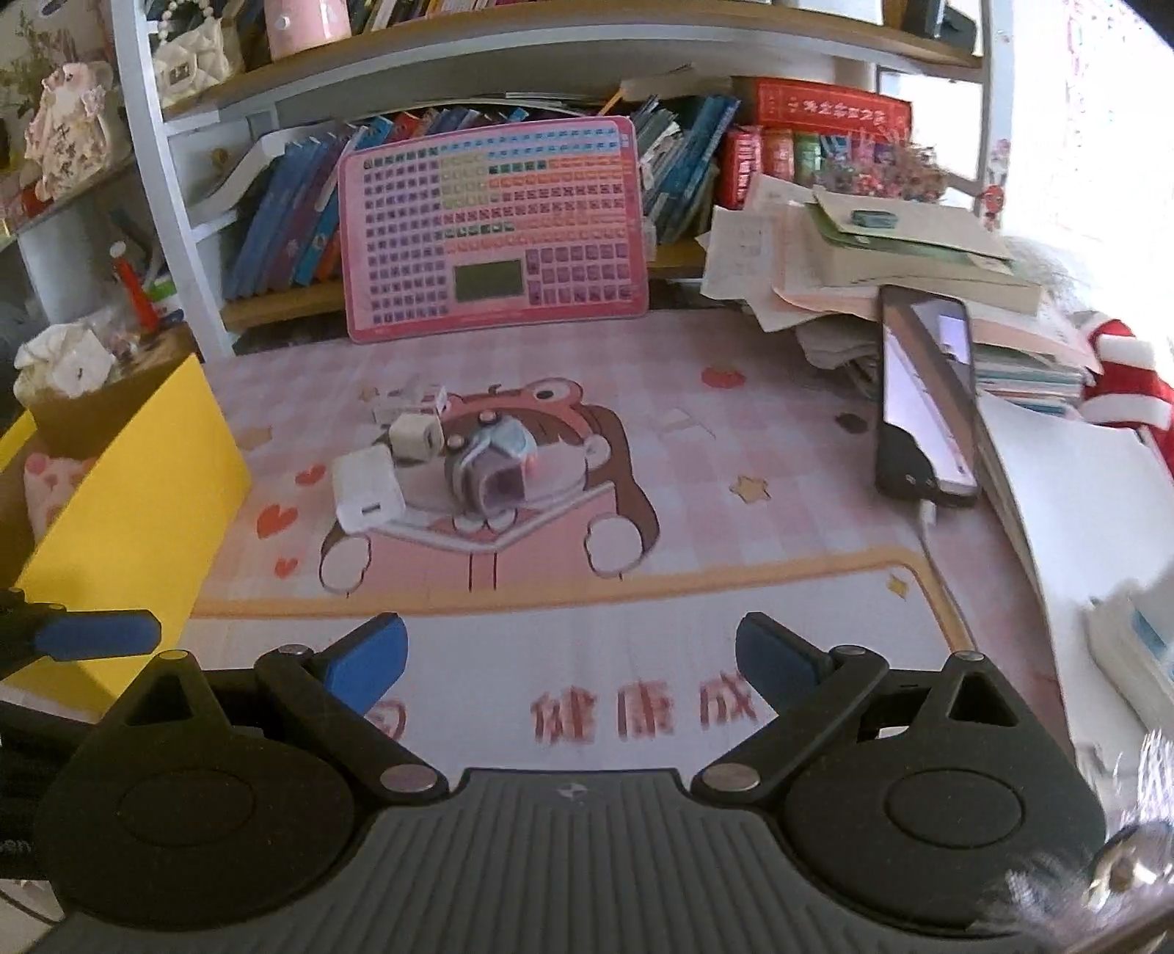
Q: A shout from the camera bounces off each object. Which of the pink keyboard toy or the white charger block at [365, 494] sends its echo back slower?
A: the pink keyboard toy
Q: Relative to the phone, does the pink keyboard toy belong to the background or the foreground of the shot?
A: the background
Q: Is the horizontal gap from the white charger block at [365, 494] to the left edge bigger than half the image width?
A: no
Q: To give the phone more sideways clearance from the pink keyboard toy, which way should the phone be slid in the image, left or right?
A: right
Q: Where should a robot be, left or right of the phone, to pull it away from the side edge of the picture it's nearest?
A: left
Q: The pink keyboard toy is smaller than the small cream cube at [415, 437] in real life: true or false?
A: false
